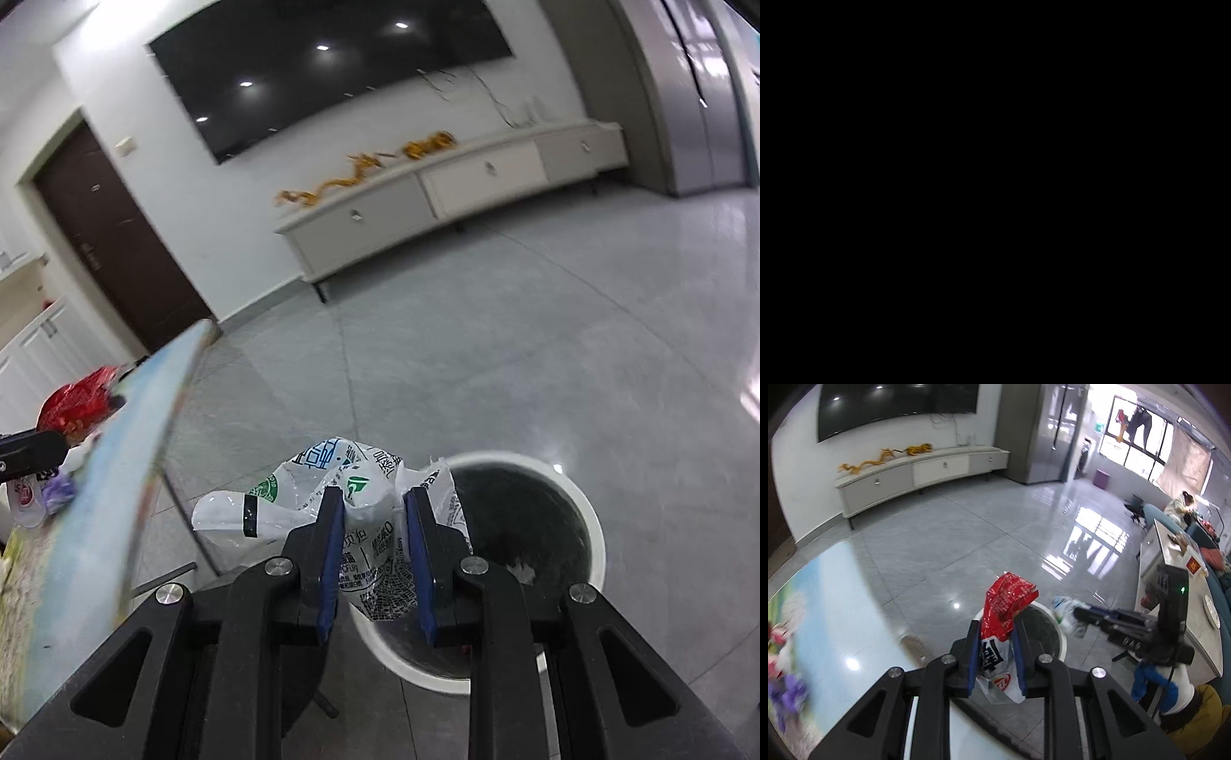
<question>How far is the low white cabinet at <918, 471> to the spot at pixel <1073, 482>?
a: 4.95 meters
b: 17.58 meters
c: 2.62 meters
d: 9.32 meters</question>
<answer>c</answer>
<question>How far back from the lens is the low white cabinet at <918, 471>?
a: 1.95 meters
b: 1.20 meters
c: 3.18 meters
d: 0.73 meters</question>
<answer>b</answer>
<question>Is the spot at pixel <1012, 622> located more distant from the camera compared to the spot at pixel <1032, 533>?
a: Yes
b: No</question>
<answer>b</answer>
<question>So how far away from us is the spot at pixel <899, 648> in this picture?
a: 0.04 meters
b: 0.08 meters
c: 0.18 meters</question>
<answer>c</answer>
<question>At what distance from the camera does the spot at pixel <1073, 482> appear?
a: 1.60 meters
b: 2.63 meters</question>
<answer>b</answer>
